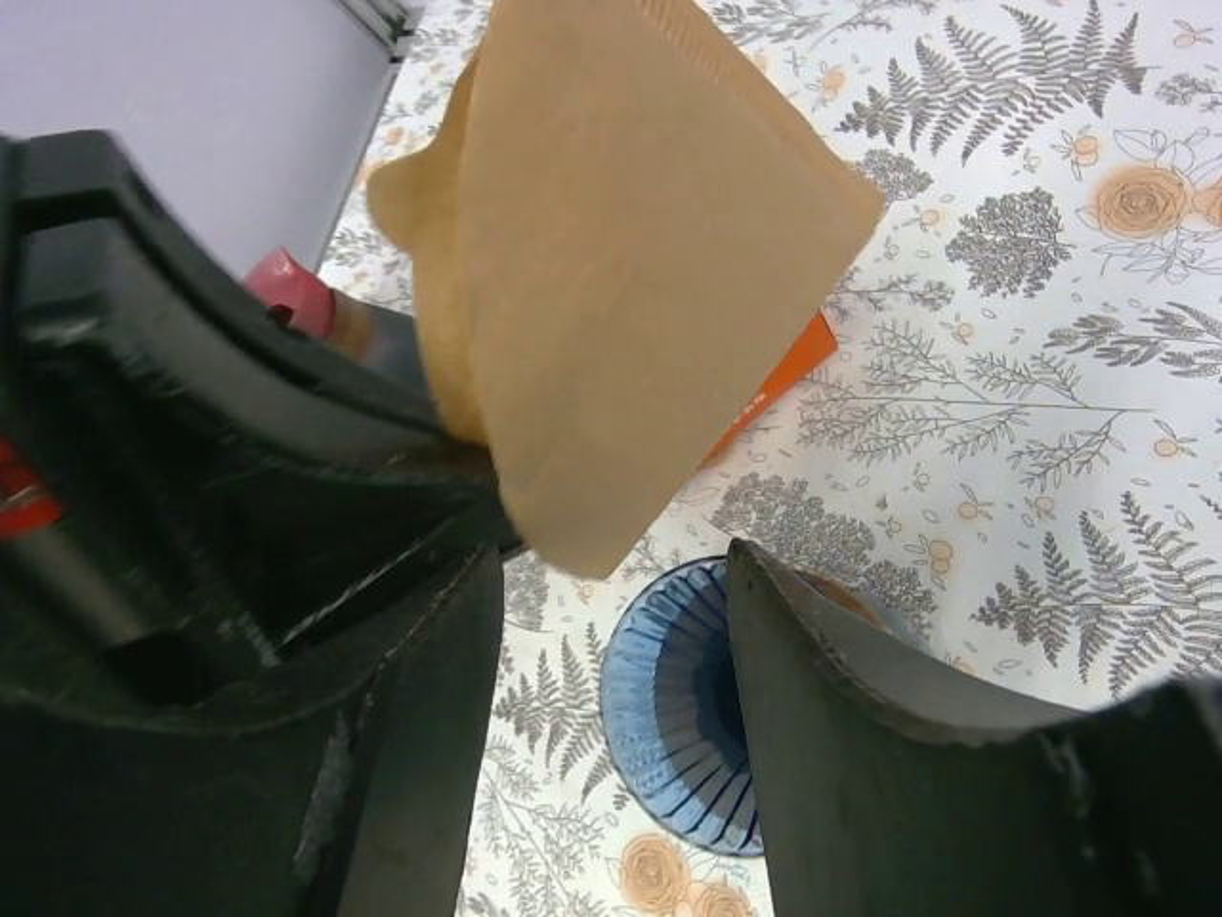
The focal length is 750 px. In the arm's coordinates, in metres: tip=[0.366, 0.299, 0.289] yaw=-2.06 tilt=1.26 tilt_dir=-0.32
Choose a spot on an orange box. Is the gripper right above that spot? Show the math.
Orange box: pixel (812, 352)
Spot straight below the gripper: (876, 666)
Offset right in the image ~ -0.009 m
Offset up in the image ~ 0.165 m
Image right, in the arm's axes = (cos(yaw), sin(yaw)) = (cos(-2.06), sin(-2.06)) = (-0.470, -0.883)
Image up, in the arm's axes = (-sin(yaw), cos(yaw)) = (0.883, -0.470)
Move = offset right * image right + offset up * image up = -0.009 * (-0.470, -0.883) + 0.165 * (0.883, -0.470) = (0.150, -0.070) m
New position = tip + move = (0.366, 0.299) + (0.150, -0.070) = (0.516, 0.229) m
Distance to move = sqrt(0.150**2 + (-0.070)**2) = 0.166 m
Lined up (within 0.02 m)? 0.166 >= 0.02, so no
